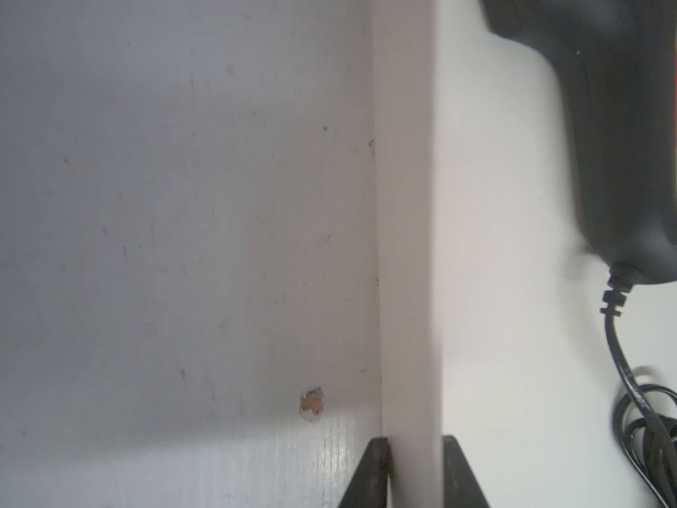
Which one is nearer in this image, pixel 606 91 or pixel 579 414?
pixel 606 91

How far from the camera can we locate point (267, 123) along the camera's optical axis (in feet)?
0.361

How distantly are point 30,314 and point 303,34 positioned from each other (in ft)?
0.390

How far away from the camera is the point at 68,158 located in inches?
4.07

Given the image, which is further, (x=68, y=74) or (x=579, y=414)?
(x=579, y=414)

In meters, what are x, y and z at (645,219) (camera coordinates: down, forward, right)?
(-0.013, 0.100, 0.120)

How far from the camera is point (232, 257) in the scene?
11.1cm

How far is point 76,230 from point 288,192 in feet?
0.207

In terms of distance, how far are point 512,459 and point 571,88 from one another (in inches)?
5.95

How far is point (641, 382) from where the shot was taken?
5.26 inches

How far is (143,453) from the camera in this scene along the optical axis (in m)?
0.111

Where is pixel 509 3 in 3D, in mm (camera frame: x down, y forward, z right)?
(-85, 102, 62)

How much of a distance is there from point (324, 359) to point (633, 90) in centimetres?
15.1

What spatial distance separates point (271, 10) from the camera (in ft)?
0.354

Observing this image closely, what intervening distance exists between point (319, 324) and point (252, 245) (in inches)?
1.47

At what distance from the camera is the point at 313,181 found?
0.114 metres

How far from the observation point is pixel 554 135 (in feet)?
0.384

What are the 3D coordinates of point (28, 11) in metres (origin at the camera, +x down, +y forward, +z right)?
(-0.063, 0.100, -0.085)

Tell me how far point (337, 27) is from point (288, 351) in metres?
0.113

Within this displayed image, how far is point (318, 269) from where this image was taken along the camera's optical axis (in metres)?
0.117
